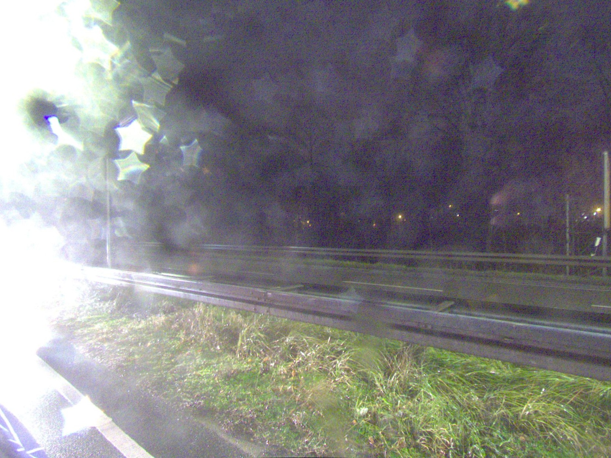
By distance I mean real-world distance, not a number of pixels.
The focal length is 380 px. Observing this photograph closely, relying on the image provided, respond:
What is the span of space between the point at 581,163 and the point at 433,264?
23.1 ft

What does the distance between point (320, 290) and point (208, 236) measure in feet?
78.6

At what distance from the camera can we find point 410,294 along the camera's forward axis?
29.4 feet

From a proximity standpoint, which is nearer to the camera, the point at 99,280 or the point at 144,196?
the point at 99,280

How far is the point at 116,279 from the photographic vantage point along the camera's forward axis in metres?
7.26

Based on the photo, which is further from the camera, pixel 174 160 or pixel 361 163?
pixel 174 160

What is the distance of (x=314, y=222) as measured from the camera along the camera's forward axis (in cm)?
4949

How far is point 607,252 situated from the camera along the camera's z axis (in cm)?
1133

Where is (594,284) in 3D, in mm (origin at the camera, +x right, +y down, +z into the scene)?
(8034, 1486, 10587)

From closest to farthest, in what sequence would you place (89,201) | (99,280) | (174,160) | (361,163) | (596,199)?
(99,280) < (596,199) < (361,163) < (89,201) < (174,160)

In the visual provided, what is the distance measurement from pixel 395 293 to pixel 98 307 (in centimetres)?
654

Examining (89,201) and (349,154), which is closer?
(349,154)

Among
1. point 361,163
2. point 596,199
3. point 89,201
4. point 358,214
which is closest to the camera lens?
point 596,199

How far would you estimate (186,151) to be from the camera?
62.9 m

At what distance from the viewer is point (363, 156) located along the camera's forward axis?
32.8m

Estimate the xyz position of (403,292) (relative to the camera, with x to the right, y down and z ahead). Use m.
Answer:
(2.33, 1.47, 9.08)

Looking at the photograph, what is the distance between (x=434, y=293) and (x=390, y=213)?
927 inches

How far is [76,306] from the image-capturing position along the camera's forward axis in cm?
772

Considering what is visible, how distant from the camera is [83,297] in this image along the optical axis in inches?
317

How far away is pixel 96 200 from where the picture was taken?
183 ft

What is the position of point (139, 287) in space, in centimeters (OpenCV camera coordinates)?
(-285, 98, 655)

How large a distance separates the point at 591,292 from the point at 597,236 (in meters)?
1.92

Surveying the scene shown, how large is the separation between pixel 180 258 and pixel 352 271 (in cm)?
1337
